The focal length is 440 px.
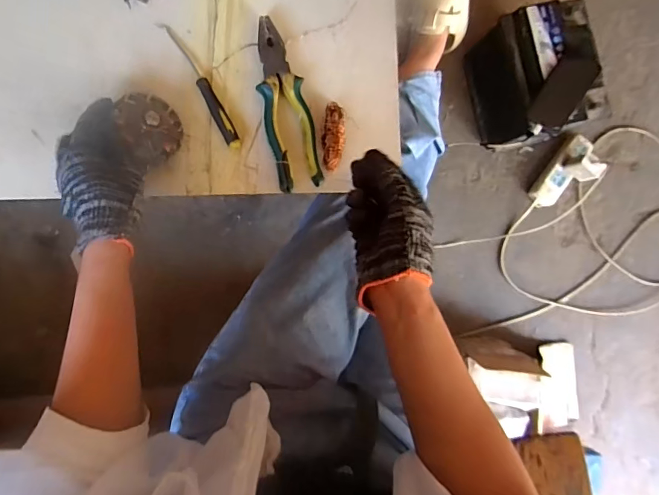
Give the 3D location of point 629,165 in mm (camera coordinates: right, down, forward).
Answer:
(649, -179, 1020)

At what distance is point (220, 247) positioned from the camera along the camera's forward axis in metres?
0.90

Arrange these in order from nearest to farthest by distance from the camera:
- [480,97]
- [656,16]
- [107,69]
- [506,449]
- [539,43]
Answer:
1. [506,449]
2. [107,69]
3. [539,43]
4. [480,97]
5. [656,16]

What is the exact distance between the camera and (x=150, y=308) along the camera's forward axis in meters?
0.88

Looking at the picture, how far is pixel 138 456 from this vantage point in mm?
325

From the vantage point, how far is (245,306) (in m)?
0.53

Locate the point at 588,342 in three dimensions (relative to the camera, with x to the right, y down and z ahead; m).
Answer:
(0.565, 0.210, 1.029)

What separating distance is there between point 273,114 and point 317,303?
0.755 feet

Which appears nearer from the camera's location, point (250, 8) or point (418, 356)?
point (418, 356)

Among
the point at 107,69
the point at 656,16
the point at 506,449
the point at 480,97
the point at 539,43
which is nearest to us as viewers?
the point at 506,449

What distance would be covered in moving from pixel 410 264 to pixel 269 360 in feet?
0.70

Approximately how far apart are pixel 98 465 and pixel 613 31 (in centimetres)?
128.7

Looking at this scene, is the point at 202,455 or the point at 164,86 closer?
the point at 202,455

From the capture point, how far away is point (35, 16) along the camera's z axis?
0.45m

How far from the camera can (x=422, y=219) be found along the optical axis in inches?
15.90

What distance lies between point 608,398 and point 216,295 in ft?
2.92

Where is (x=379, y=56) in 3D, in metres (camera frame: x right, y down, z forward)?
(0.057, -0.225, 0.520)

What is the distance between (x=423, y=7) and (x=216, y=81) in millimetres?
467

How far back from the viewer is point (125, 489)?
293mm

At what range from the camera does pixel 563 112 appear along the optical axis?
2.724ft

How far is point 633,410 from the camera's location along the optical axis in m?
1.04

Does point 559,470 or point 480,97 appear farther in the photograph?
point 480,97

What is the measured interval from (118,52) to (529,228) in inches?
34.42
